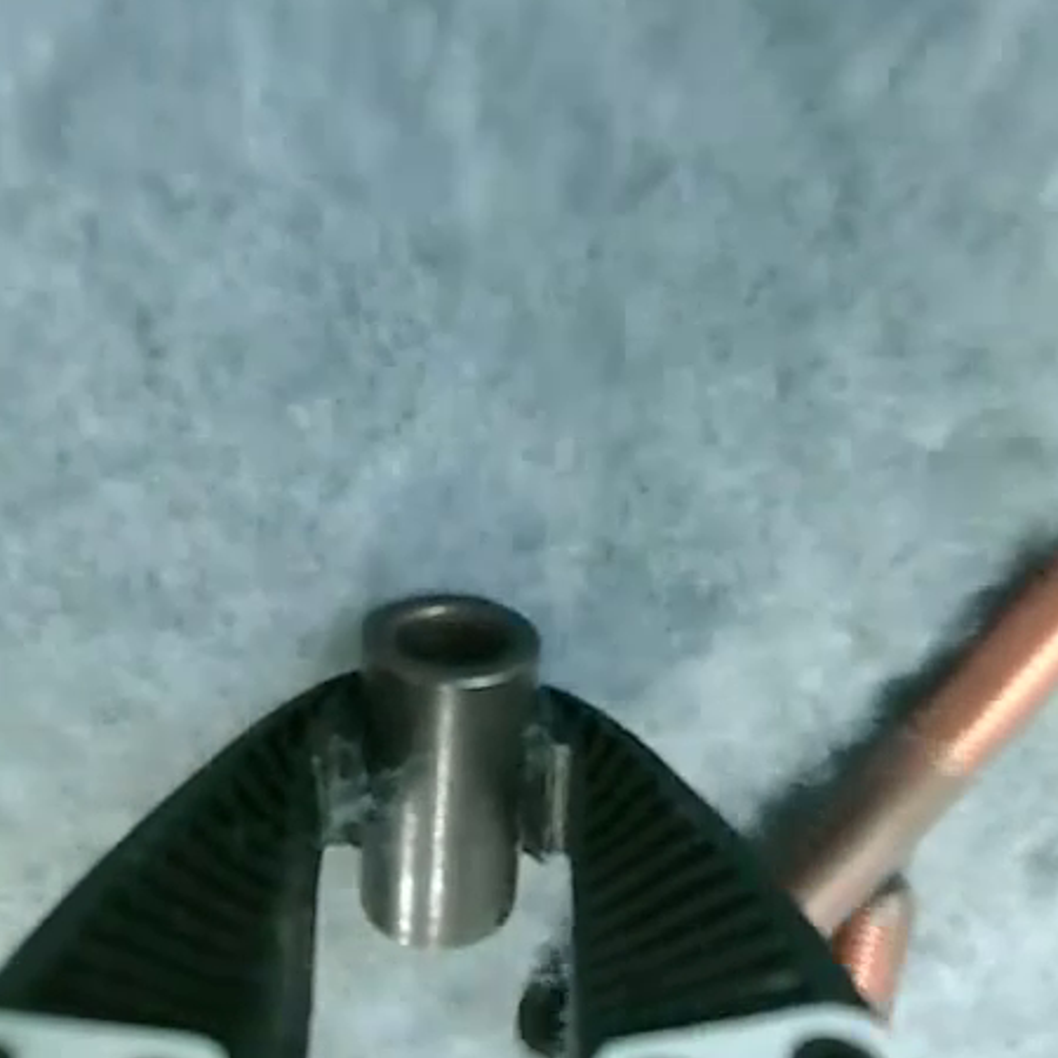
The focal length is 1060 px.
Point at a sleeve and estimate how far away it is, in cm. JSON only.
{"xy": [447, 798], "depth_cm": 10.6}
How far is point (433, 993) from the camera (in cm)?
14.1
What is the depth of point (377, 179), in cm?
9.5
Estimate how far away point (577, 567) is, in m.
0.112
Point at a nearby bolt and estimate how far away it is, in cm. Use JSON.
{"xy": [981, 701], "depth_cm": 11.1}
